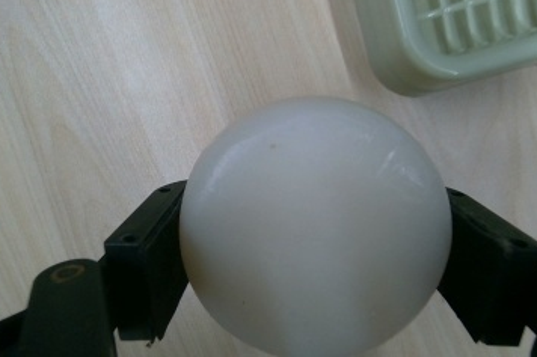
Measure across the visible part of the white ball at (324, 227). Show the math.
Real size ~ 6.1 cm
Edge pixels: (181, 227), (450, 227)
Apparent size = 450 - 181 = 269 px
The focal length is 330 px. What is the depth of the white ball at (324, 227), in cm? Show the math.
Distance from the camera = focal length * real size / apparent size = 330 * 6.1 / 269 = 7.5 cm
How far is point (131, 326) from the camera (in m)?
0.07
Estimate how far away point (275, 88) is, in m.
0.14
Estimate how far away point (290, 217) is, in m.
0.07
